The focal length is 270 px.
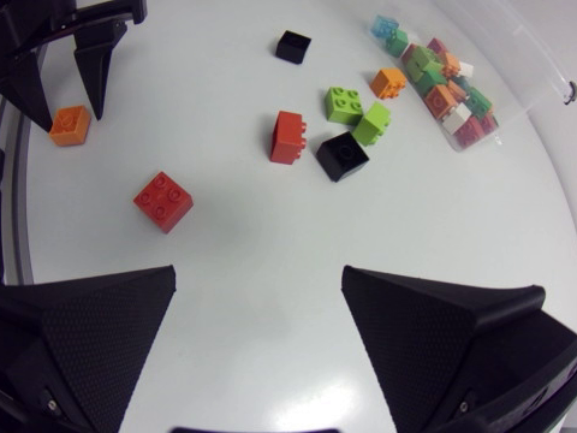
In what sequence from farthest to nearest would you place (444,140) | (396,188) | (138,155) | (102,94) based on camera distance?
(444,140) > (396,188) > (138,155) > (102,94)

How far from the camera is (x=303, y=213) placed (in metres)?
0.220

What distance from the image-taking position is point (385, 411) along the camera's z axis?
182 mm

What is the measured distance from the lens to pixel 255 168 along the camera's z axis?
0.732 feet

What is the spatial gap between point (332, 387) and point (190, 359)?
0.109 meters

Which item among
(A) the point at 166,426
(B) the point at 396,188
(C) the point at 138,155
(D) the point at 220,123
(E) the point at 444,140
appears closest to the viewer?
(A) the point at 166,426

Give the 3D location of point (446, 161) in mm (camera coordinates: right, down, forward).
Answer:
(189, -62, 281)

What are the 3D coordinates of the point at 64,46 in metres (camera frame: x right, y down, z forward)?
(-0.300, -0.231, 0.221)

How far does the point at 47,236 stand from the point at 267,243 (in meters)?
0.189

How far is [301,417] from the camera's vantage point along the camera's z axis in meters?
0.169

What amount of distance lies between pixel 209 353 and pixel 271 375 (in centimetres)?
4.7

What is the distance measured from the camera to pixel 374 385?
0.188m

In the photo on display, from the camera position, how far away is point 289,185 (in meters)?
0.225

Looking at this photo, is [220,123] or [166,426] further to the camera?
[220,123]

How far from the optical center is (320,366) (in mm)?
185

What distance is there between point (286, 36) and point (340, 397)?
0.361m

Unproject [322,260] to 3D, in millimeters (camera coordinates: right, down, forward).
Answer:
(27, 34, 211)

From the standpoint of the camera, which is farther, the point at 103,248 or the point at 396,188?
the point at 396,188

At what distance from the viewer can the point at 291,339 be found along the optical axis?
0.187 meters

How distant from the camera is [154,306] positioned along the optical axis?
3.20 inches

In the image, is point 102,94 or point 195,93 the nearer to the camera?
point 102,94

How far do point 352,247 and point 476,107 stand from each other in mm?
214

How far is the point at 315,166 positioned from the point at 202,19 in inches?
9.87
